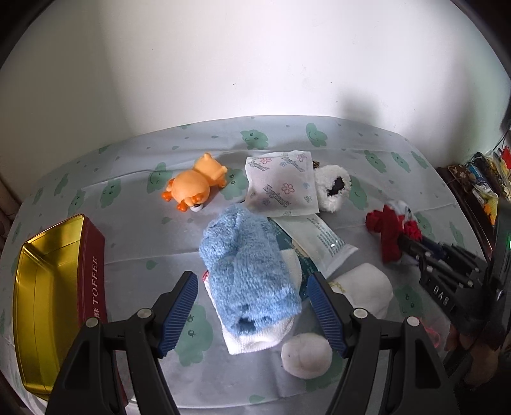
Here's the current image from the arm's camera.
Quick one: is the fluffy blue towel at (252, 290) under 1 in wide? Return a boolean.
False

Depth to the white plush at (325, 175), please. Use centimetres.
21.8 cm

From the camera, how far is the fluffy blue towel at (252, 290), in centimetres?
11.9 cm

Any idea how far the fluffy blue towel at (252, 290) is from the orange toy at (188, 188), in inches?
5.9 in

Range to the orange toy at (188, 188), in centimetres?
21.9 cm

